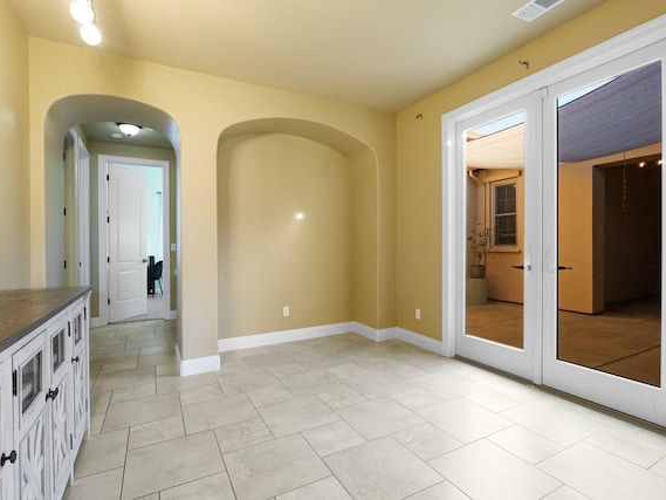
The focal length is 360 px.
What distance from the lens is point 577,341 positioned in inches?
112

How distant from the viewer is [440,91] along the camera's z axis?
3.83m

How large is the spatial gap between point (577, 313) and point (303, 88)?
3.40m

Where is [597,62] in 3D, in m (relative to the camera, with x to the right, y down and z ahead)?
(1.90, -1.34, 2.48)

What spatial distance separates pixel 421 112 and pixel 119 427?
13.3ft

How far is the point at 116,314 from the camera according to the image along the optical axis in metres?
5.61

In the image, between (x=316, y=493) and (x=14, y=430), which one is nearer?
(x=14, y=430)

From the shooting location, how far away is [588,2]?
2383 millimetres

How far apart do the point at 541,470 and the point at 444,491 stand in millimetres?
580

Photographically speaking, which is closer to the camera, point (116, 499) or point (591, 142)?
point (116, 499)

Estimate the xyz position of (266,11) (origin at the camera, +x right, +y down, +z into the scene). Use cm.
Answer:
(-47, -169, 256)

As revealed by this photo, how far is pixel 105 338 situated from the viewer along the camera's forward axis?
4704 millimetres

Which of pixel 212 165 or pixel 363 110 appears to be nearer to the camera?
pixel 212 165

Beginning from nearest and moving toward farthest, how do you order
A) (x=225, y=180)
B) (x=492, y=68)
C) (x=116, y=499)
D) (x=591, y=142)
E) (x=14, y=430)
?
(x=14, y=430), (x=116, y=499), (x=591, y=142), (x=492, y=68), (x=225, y=180)

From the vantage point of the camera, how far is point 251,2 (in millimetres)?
2481

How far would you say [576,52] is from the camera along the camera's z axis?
2572 mm

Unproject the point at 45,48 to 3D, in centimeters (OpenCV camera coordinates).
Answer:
(-227, -159, 294)

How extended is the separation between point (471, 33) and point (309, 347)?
11.4 feet

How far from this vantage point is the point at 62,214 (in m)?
3.74

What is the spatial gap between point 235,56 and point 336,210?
2.21 m

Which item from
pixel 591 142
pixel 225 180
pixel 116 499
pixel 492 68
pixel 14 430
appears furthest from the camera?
pixel 225 180

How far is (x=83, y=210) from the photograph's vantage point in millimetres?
5214

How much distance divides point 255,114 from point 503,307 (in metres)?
3.24
